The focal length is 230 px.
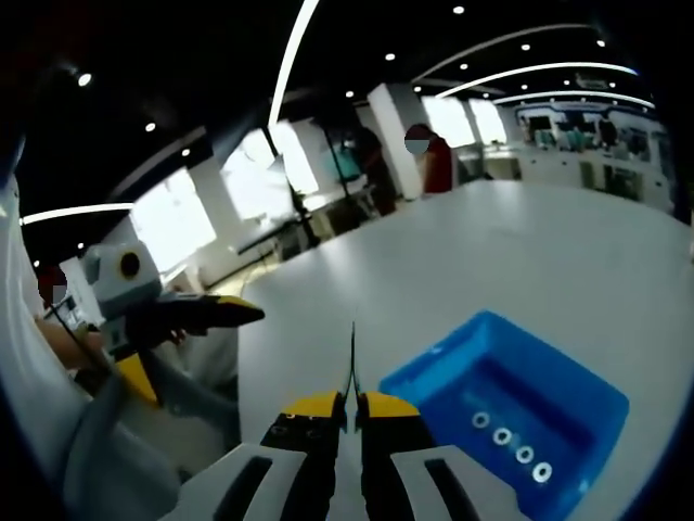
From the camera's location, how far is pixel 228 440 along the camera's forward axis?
19.7 centimetres

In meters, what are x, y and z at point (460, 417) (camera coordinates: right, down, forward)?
(0.093, 0.117, 0.152)

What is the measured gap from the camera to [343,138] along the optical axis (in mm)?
1680

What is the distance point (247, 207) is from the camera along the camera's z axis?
3.61 m

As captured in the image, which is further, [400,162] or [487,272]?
[400,162]

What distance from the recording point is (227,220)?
355.8 centimetres

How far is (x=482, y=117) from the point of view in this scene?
3.85 m

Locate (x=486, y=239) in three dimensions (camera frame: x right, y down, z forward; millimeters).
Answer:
(282, -80, 412)

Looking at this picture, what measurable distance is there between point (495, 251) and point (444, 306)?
18.0 centimetres

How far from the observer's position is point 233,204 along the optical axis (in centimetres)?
351.0

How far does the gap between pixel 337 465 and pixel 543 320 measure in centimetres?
26.4

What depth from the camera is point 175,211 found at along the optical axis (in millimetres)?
3103

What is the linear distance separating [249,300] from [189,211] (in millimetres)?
3902

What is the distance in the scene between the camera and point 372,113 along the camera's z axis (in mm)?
3653

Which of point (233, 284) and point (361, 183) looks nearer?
point (361, 183)

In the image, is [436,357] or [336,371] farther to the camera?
[336,371]

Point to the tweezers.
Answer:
[352,364]

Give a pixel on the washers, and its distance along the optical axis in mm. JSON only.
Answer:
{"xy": [501, 437], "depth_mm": 117}

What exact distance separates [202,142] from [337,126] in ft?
9.57
